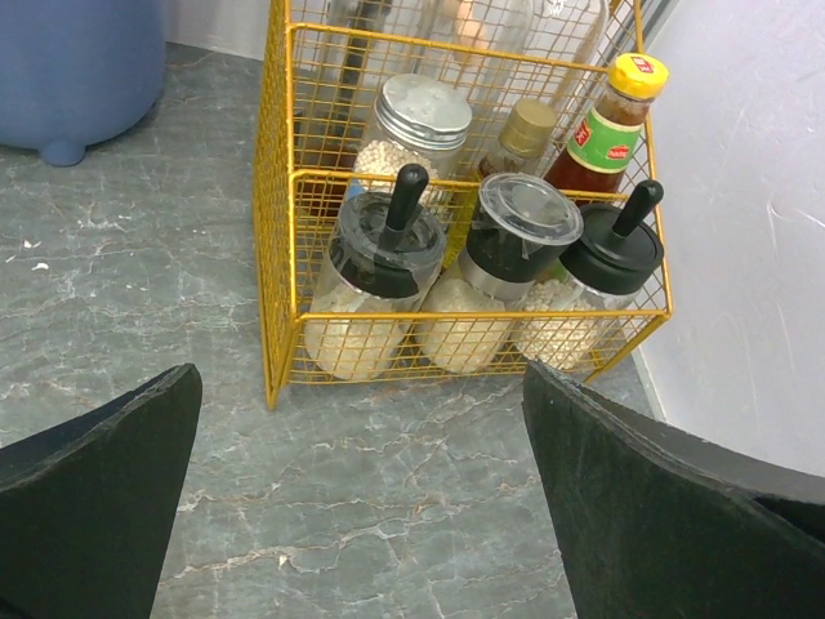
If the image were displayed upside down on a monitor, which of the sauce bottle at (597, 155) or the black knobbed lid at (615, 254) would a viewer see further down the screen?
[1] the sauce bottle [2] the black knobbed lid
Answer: [1] the sauce bottle
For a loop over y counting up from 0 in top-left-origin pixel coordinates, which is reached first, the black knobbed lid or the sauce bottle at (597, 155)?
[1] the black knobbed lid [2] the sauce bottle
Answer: [2] the sauce bottle
